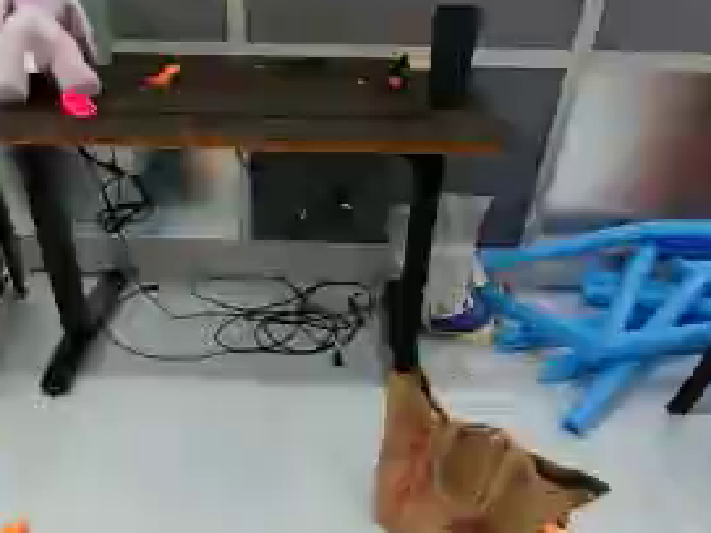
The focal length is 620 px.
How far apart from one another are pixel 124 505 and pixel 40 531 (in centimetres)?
16.8

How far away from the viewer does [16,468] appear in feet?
4.074

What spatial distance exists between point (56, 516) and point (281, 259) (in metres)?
1.080

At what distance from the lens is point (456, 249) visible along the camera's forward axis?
1704mm

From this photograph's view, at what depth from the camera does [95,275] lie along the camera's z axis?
198.8 cm

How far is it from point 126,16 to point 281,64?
1.442 feet

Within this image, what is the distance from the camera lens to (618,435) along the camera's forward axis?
1.478 m

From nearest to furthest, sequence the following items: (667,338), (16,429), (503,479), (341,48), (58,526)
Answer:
(503,479) → (58,526) → (16,429) → (667,338) → (341,48)

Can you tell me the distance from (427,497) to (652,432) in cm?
68.9

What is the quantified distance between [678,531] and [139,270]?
162.8cm

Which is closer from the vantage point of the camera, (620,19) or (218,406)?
(218,406)

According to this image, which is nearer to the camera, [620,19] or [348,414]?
[348,414]

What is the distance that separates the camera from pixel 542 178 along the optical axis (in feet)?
6.372

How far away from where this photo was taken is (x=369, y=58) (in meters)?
1.721

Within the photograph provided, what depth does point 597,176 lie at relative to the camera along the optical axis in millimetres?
1941

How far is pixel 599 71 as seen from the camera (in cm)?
181.9

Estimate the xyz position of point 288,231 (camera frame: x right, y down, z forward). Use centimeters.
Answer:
(-21.0, -9.9, 199.1)

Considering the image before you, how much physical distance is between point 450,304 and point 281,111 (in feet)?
2.336

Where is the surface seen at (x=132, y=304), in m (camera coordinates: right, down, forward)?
(-0.679, 0.114, 1.863)

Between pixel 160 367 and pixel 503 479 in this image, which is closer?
pixel 503 479

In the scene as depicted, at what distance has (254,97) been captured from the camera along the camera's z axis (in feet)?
4.544

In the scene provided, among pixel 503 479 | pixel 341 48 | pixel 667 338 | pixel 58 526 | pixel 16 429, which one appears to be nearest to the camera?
pixel 503 479

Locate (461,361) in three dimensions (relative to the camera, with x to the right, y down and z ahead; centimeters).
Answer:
(28.1, 26.0, 169.3)
